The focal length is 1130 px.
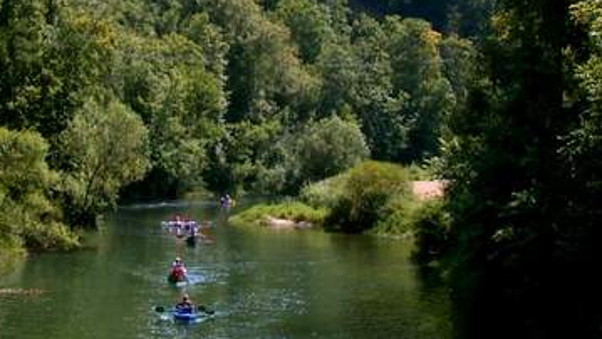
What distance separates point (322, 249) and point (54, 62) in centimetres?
1466

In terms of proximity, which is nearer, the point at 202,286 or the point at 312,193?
the point at 202,286

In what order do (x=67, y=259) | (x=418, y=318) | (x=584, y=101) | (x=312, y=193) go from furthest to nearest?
1. (x=312, y=193)
2. (x=67, y=259)
3. (x=418, y=318)
4. (x=584, y=101)

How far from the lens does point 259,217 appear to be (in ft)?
218

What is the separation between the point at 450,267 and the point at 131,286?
10561 millimetres

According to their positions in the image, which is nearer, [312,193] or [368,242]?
[368,242]

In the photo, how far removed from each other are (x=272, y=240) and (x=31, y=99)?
14411 millimetres

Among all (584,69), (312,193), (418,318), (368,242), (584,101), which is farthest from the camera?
(312,193)

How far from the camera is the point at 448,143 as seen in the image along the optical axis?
138 feet

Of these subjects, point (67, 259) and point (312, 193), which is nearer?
point (67, 259)

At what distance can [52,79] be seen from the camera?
158 ft

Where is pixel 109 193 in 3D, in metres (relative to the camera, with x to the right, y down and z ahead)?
(-9.26, 1.20, 54.45)

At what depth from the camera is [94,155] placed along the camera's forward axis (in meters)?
51.1

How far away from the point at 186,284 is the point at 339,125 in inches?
1538

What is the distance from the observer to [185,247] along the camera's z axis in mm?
50495

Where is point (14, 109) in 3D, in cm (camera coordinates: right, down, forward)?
(-1201, -248, 4654)

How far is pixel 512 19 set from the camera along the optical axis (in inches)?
1129

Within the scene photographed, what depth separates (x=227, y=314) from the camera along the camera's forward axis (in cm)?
3375

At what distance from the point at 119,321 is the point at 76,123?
66.5 feet

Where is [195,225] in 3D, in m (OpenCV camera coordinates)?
(-5.06, 2.70, 54.17)

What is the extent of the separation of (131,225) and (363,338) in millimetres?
32238

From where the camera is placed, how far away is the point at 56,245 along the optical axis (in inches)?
1871

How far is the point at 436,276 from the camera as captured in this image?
142 ft
